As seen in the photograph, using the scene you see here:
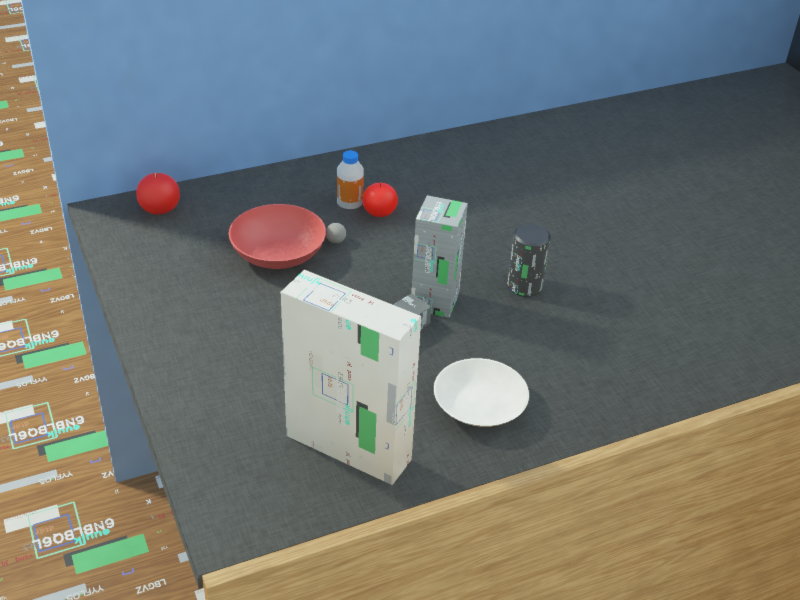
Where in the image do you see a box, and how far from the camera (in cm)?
[439,253], 184.3 cm

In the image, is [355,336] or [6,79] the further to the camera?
[6,79]

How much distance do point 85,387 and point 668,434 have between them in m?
1.870

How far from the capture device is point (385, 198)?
211.5cm

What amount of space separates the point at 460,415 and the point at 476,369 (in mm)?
101

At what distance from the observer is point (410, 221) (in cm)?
215.0

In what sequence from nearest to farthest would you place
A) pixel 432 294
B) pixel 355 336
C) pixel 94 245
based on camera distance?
1. pixel 355 336
2. pixel 432 294
3. pixel 94 245

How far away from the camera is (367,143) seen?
2.365 metres

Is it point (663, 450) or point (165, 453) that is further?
point (165, 453)

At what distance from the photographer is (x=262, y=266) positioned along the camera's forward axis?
197.9 cm

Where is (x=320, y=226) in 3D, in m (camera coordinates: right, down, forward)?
(-0.152, -0.140, 2.053)

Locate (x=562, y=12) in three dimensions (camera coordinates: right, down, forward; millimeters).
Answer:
(357, -631, 2365)

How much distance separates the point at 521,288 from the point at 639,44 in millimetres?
860

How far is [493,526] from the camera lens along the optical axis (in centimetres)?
148.9

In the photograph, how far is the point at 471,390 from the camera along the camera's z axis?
1.782 m

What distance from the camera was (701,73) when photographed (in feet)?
8.699

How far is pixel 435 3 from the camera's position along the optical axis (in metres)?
2.219

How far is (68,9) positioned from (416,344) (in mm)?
940
